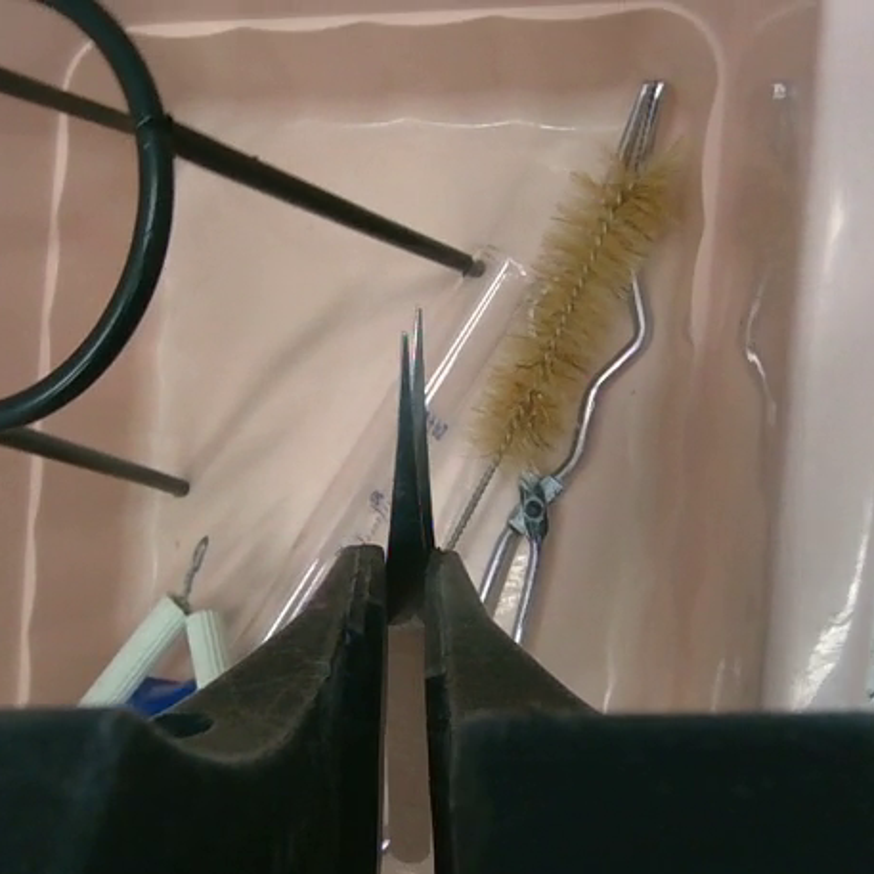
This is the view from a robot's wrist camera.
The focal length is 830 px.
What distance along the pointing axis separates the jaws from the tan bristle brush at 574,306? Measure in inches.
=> 3.7 inches ahead.
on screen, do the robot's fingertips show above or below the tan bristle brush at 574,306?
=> The robot's fingertips appear below the tan bristle brush at 574,306 in the photo.
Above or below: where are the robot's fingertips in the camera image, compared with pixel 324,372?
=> In the camera image, the robot's fingertips are below pixel 324,372.
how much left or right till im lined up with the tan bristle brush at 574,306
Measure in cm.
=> Something like 4.2 centimeters to the right.
